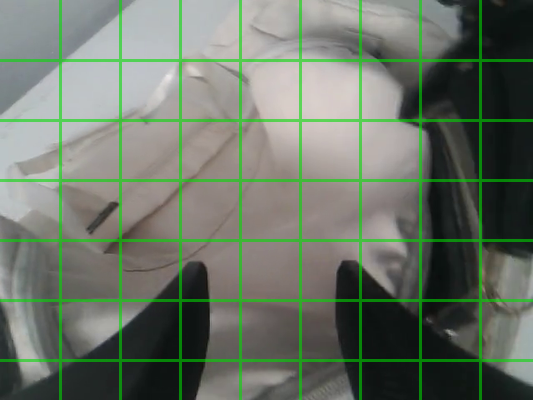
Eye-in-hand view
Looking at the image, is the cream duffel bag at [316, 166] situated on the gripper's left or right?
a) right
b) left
a
